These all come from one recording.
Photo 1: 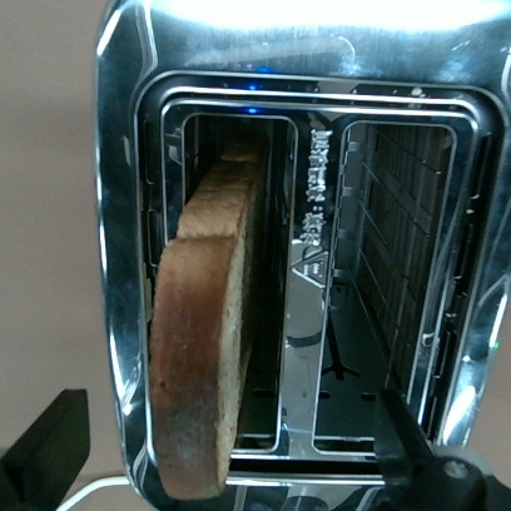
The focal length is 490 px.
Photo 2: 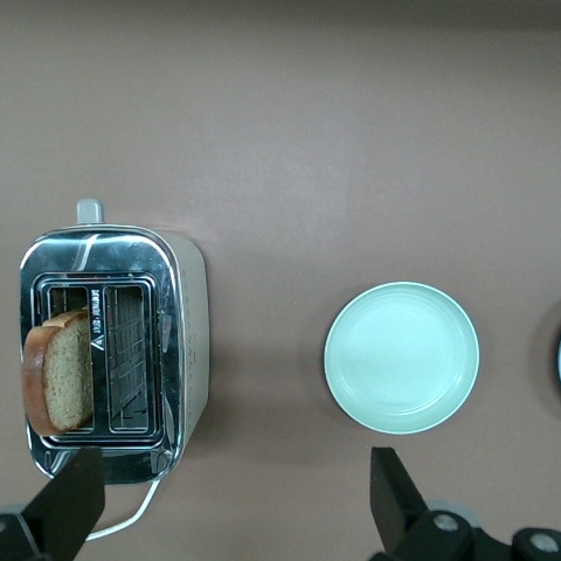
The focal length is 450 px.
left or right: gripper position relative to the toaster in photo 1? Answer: left
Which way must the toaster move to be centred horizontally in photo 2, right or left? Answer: right
